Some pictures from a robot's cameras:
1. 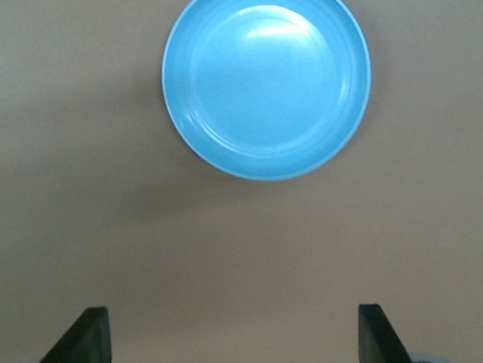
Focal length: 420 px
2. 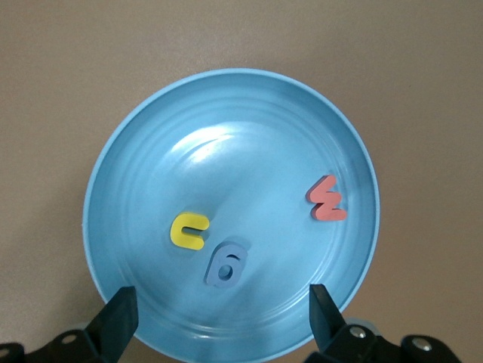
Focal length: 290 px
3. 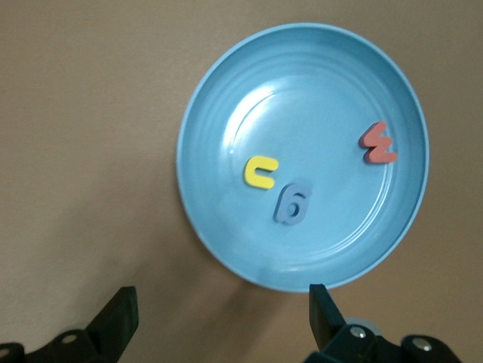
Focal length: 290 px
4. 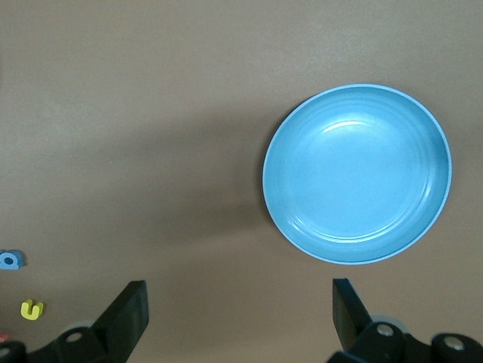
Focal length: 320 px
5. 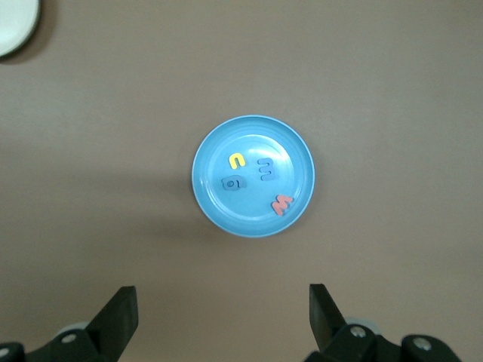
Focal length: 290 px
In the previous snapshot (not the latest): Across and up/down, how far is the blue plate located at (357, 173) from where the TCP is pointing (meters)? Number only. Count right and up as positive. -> (0.12, 0.03)
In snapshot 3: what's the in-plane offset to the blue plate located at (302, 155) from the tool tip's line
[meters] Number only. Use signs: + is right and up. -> (0.06, 0.07)
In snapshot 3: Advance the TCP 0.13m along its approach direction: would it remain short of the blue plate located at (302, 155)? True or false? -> false
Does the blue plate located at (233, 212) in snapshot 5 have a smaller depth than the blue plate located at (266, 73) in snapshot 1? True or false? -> false
